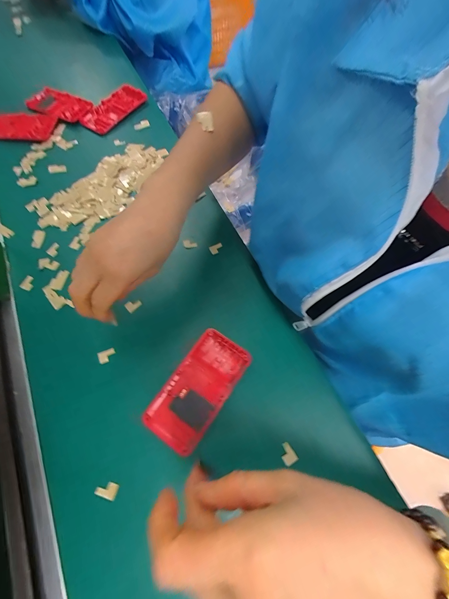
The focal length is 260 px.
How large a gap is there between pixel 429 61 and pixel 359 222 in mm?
85

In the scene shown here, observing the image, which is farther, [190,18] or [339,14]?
[190,18]

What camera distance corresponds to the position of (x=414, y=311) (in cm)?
17.6

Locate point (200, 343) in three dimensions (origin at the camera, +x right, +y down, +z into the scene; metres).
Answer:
(-0.027, 0.051, 0.304)

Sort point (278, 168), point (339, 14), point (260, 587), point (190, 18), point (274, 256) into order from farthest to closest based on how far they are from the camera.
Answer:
point (190, 18), point (274, 256), point (278, 168), point (339, 14), point (260, 587)

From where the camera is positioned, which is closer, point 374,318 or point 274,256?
point 374,318

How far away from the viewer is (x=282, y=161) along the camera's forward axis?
23.3cm

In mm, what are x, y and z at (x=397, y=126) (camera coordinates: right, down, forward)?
(106, -106, 162)

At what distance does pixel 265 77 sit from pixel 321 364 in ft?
0.999

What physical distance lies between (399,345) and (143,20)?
2.740ft

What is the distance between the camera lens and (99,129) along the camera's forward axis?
0.464 meters

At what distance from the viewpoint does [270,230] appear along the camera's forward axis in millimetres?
268

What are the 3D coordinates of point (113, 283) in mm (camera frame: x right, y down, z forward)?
(-97, -14, 231)

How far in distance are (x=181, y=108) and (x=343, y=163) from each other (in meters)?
0.734

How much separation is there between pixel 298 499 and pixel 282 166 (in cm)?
24.2

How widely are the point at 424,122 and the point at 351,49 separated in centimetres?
8.3

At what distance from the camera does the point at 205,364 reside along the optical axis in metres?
0.295

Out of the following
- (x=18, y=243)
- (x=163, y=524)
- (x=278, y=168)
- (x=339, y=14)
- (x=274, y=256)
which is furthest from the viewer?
(x=18, y=243)

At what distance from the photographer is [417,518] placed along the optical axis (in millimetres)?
137

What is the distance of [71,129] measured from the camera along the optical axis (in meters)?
0.470

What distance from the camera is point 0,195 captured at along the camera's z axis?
41.7 cm

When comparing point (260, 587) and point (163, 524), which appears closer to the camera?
point (260, 587)

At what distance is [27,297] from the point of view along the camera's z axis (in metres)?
0.336
